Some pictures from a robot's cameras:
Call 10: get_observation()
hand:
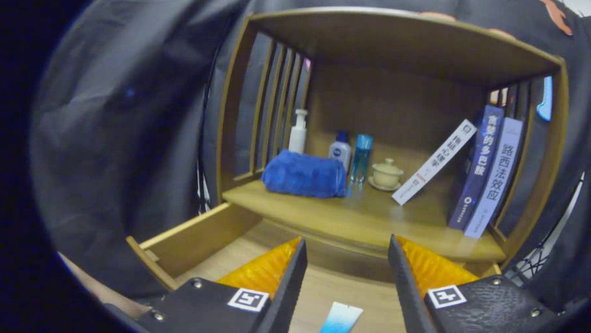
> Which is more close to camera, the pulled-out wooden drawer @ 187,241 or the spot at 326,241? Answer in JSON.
{"value": "pulled-out wooden drawer @ 187,241"}
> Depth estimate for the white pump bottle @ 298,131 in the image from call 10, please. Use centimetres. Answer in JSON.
{"value_cm": 57.1}
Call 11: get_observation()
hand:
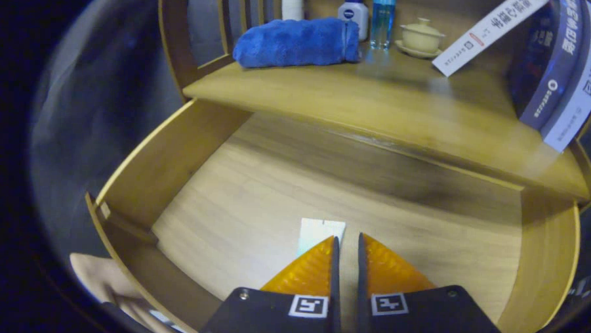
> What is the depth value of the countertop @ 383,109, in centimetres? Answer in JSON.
{"value_cm": 17.7}
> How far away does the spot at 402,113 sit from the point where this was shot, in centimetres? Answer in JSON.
{"value_cm": 17.1}
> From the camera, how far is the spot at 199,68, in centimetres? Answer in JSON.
{"value_cm": 26.9}
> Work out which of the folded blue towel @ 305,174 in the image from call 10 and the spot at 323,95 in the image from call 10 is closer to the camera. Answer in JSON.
{"value": "folded blue towel @ 305,174 in the image from call 10"}
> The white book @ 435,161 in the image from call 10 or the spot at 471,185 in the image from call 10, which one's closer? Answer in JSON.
{"value": "spot at 471,185 in the image from call 10"}
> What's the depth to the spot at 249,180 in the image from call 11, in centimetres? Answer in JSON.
{"value_cm": 30.6}
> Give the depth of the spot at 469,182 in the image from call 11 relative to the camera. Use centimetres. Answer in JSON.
{"value_cm": 23.3}
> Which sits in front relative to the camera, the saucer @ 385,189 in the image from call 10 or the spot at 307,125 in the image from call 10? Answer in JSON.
{"value": "saucer @ 385,189 in the image from call 10"}
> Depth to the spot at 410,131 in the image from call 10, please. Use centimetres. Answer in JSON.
{"value_cm": 52.5}
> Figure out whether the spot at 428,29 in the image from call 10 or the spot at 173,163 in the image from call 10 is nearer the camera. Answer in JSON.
{"value": "spot at 428,29 in the image from call 10"}
